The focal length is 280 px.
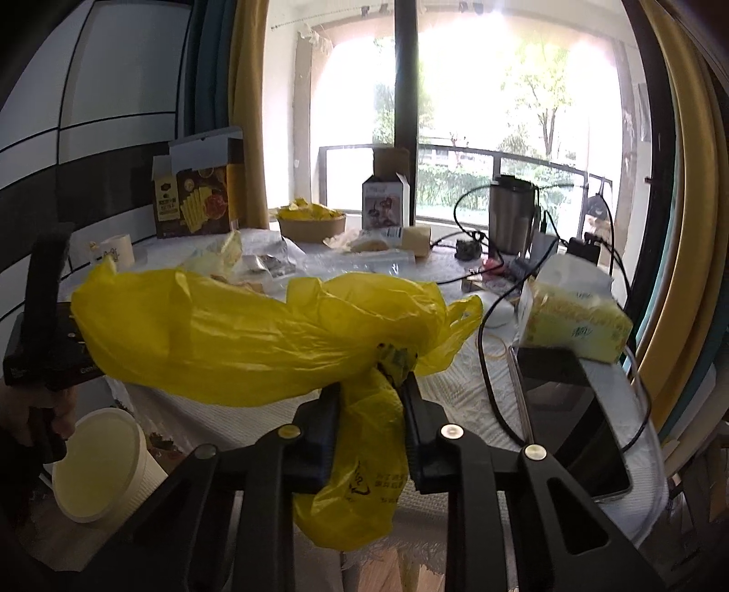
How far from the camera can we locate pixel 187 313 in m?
0.08

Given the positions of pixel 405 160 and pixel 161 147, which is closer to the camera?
pixel 405 160

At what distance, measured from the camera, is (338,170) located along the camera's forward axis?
2.38 metres

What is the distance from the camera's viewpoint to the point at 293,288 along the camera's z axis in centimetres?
11.6

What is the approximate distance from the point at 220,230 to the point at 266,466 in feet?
2.82

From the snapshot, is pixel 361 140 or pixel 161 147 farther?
pixel 361 140

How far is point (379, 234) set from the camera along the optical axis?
0.50 m

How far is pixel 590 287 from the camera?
0.23 m

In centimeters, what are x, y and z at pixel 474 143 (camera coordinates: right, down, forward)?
(84.1, -127.6, 182.2)

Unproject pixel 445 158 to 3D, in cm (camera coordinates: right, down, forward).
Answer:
(62.5, -117.5, 195.9)

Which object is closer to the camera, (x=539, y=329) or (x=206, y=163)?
(x=539, y=329)

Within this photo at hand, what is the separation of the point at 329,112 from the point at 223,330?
275.1cm

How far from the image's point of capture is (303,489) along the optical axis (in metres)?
0.07

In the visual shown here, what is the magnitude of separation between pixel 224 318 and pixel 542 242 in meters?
0.45

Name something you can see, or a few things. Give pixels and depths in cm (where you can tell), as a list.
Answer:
- yellow trash bag (236, 337): 8.9 cm
- steel tumbler (510, 215): 41.5 cm
- tissue pack (574, 318): 21.1 cm
- white tub (97, 459)

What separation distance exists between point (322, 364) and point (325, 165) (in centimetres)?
267.5

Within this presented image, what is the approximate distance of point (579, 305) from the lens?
8.34 inches

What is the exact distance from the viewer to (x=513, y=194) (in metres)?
0.40
